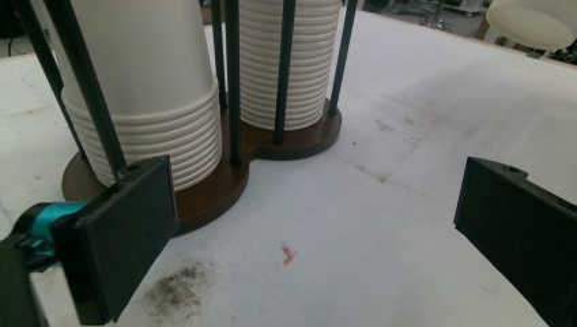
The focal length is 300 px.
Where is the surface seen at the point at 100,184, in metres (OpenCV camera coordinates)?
(-0.106, 0.012, 0.165)

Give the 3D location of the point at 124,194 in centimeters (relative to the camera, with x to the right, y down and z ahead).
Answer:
(-3.6, 0.7, 6.5)

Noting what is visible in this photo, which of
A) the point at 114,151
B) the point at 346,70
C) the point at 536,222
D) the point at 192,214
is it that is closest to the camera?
the point at 536,222

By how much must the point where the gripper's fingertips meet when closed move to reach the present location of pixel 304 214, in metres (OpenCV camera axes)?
(0.000, 0.023, 0.061)

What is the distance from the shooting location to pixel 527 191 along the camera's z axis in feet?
0.234

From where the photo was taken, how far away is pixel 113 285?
2.40 inches

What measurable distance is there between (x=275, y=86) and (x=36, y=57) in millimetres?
288

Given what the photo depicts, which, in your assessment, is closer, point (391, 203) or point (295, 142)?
point (391, 203)

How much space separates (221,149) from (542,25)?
8.77 inches

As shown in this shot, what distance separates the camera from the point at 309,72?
0.660 ft

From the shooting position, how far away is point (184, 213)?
15.3 centimetres

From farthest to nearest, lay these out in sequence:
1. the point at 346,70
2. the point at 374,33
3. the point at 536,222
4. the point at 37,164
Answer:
the point at 374,33, the point at 346,70, the point at 37,164, the point at 536,222

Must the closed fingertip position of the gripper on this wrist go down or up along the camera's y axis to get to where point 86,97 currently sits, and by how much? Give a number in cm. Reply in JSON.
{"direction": "up", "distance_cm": 3.1}

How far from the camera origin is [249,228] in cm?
16.3

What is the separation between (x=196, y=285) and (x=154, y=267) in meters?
0.023

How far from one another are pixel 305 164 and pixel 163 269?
0.372 ft

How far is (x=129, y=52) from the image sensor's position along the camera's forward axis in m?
0.119

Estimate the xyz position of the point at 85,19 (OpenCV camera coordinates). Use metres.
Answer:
(-0.076, -0.054, 0.109)

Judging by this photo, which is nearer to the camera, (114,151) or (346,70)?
(114,151)

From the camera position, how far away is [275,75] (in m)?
0.195

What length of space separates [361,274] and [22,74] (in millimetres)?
349

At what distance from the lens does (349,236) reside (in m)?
0.165

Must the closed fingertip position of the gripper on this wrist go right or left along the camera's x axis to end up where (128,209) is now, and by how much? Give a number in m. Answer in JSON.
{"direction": "left", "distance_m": 0.046}

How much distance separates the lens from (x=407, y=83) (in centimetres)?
35.0

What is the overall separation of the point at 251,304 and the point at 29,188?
5.88 inches

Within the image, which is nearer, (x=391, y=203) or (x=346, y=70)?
(x=391, y=203)

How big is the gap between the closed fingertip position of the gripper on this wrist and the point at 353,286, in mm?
63
